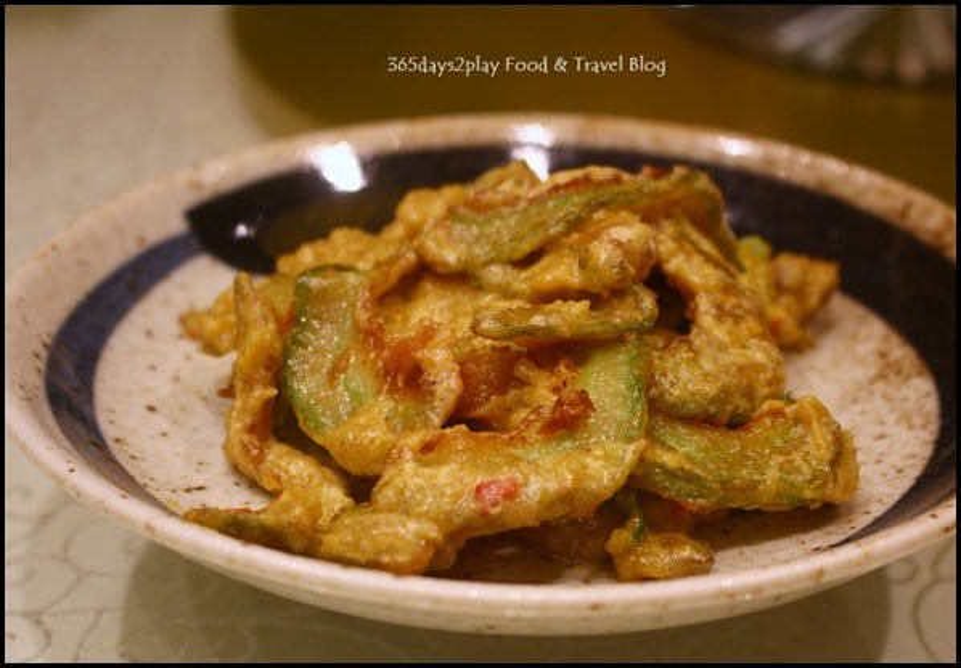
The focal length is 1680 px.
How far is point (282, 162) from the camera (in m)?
0.441
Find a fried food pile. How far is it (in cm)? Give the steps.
Location: (524, 379)
Endpoints: (235, 399), (809, 341)
Apparent size = sqrt((809 - 235)**2 + (399 - 341)**2) = 577 px
Physical size ~ 11.5 cm
Depth = focal length * physical size / apparent size = 1680 * 11.5 / 577 = 33.5 cm
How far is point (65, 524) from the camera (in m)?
0.384
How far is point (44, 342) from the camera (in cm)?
36.5
